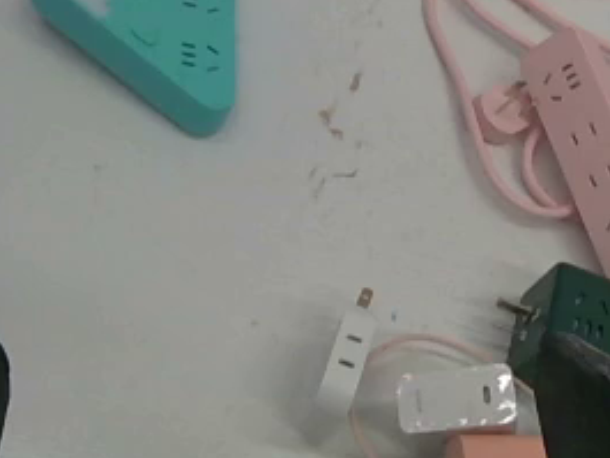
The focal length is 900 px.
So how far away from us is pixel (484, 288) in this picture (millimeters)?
Its depth is about 516 mm.
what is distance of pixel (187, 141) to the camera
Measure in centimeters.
52.0 cm.
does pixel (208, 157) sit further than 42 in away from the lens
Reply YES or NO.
NO
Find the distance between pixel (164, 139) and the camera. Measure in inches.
20.4 in.
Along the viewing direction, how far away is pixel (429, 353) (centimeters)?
That's 49.2 cm.
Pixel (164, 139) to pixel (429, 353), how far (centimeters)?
Roughly 19.3 cm in a straight line.
